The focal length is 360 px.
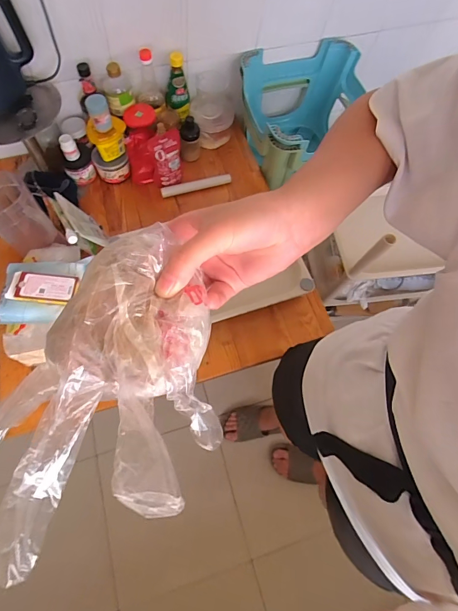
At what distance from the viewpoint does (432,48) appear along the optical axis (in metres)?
1.098

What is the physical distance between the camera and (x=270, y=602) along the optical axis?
3.973ft

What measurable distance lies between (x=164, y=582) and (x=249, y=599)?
0.850ft

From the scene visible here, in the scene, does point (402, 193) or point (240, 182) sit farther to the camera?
point (240, 182)

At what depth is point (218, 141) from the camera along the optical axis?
3.352ft

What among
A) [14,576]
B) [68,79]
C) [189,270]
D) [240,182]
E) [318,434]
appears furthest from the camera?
[240,182]

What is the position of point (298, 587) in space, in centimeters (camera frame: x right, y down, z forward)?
(19.2, 81.1, 124.6)

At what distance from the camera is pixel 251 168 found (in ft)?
3.353

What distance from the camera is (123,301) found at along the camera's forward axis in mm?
203

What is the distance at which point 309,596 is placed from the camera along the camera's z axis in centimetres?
123.8

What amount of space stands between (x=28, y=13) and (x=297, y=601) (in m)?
1.690

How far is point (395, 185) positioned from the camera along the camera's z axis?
1.074 ft

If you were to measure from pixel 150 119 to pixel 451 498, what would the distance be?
91.3cm

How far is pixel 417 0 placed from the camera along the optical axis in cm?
113.8

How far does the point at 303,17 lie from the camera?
1.142 meters

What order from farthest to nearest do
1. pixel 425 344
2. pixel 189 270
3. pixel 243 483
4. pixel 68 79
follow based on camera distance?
pixel 243 483 > pixel 68 79 > pixel 425 344 > pixel 189 270

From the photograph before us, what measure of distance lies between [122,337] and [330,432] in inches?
13.88

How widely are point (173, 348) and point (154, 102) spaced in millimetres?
918

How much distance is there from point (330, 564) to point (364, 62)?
1583 millimetres

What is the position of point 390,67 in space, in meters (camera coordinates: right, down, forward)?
(0.538, -0.808, 1.127)

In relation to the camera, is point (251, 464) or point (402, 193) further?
point (251, 464)

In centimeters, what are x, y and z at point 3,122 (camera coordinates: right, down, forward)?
(-52.3, -42.6, 72.5)
